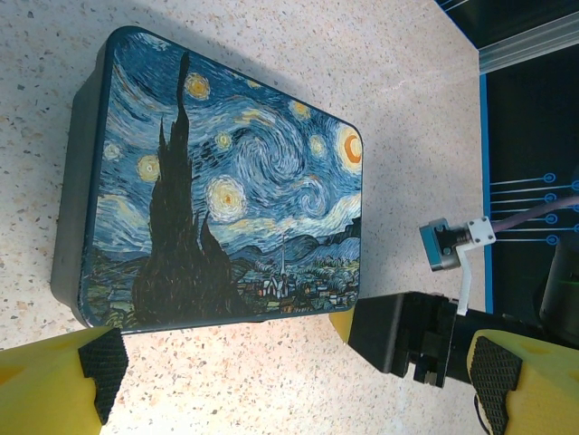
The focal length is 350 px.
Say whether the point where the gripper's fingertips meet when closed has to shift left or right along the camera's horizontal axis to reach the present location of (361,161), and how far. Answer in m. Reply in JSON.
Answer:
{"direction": "right", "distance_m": 0.050}

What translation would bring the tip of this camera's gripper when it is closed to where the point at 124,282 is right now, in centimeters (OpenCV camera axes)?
(-6.7, -0.8, 4.7)

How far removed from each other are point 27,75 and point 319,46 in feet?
0.83

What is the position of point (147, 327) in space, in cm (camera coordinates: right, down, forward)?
(-5.9, 4.6, 14.5)

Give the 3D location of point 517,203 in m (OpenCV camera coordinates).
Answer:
(0.429, -0.026, 0.658)

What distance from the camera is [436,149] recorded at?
516 mm

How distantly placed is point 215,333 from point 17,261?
0.13m

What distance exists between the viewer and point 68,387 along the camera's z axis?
2.86 inches

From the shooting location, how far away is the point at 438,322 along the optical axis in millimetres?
251

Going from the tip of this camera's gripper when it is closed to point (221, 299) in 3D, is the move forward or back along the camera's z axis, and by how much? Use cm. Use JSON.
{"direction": "forward", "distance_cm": 7.6}

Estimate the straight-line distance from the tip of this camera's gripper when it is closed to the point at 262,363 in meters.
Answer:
0.20

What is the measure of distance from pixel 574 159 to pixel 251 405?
2.188ft

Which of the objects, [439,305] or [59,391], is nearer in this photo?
[59,391]

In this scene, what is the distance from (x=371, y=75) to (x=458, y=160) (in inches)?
9.94

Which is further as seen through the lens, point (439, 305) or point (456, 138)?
point (456, 138)

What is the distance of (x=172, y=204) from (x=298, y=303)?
0.09m

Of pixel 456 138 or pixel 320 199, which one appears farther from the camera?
pixel 456 138

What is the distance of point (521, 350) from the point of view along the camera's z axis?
0.247ft

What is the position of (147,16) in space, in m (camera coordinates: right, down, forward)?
(-0.093, -0.131, 0.228)

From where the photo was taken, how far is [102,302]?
0.439ft

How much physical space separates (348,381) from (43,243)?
0.956 feet

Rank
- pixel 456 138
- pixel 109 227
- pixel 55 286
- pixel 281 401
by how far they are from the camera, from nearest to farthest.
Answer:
pixel 109 227 → pixel 55 286 → pixel 281 401 → pixel 456 138

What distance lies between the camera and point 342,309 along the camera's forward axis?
23.1 centimetres

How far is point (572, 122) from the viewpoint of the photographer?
2.005ft

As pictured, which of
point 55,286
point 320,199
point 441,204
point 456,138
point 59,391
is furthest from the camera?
point 456,138

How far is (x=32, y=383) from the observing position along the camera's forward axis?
63 millimetres

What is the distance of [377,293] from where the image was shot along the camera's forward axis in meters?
0.39
